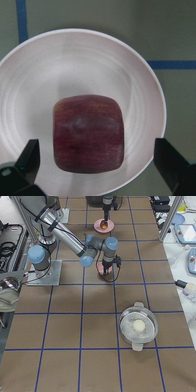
jaw tip to the apple at (x=88, y=134) distance:
1.2 cm
